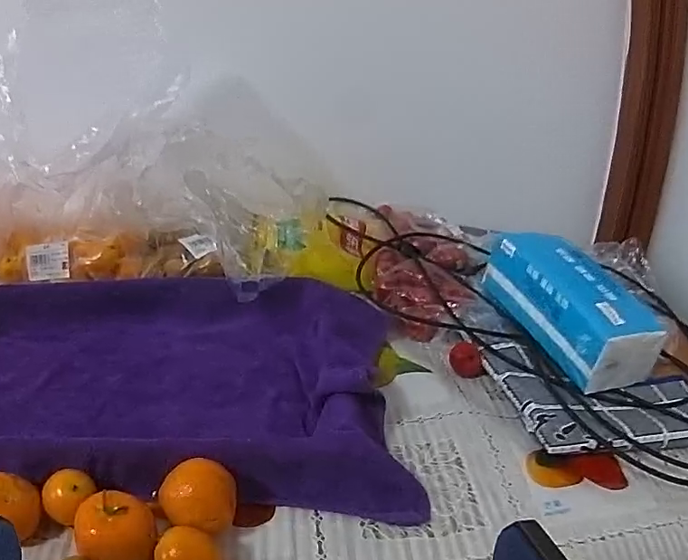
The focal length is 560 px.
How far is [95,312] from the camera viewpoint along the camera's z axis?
449mm

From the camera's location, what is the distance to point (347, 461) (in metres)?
0.30

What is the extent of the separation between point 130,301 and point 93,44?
23.0 centimetres

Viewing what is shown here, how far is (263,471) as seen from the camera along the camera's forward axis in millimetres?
292

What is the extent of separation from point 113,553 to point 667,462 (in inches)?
14.23

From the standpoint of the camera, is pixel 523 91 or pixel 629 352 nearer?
pixel 629 352

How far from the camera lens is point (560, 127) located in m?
0.62

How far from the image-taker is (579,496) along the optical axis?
1.044 feet

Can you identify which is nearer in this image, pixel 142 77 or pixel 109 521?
pixel 109 521

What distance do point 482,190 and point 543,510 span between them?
426 millimetres

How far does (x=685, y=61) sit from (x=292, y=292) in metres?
0.53

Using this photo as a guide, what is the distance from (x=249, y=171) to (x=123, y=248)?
147 millimetres

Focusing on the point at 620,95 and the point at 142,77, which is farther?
the point at 620,95

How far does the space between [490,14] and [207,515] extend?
1.843 feet

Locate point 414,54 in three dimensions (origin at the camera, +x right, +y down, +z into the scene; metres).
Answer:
(0.082, -0.245, 0.570)

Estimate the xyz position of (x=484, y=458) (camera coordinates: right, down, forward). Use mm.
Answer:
(95, 114, 347)

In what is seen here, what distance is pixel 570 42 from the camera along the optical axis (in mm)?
575

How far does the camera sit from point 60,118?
1.239ft

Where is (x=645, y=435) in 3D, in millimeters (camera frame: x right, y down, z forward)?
(225, 103, 354)

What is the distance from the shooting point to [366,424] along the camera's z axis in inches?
12.89

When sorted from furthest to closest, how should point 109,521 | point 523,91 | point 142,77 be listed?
point 523,91 → point 142,77 → point 109,521

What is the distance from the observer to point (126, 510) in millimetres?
242

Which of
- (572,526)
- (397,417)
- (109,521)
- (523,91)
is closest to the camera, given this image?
(109,521)
